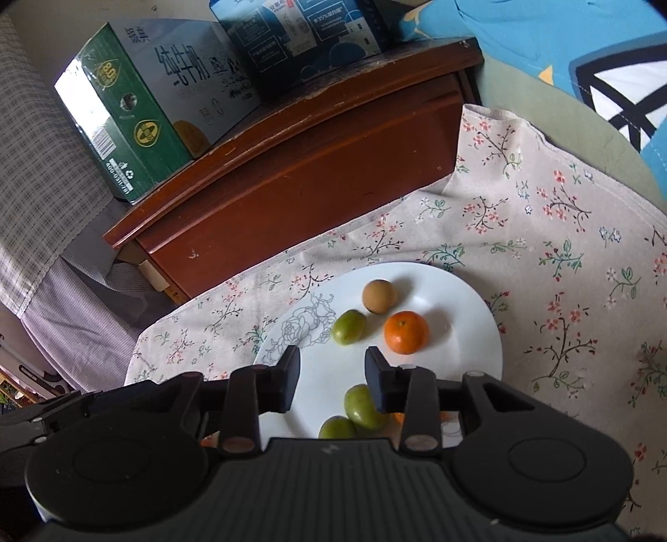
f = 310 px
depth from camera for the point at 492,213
Approximately 0.281 m.
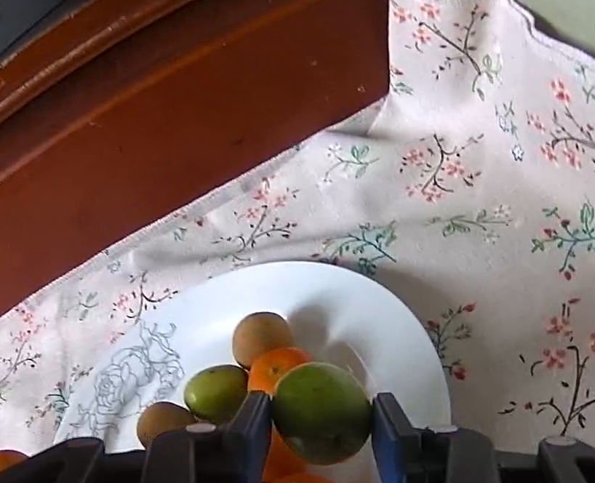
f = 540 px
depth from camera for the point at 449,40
Approximately 0.270 m.
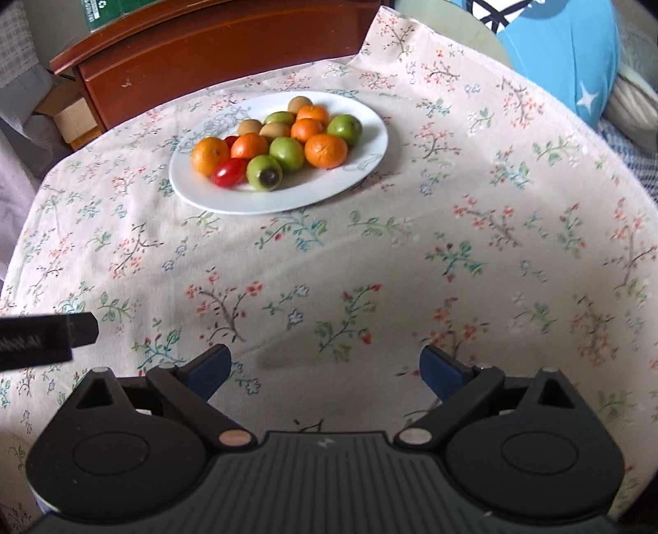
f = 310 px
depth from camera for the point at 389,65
Approximately 0.351 m.
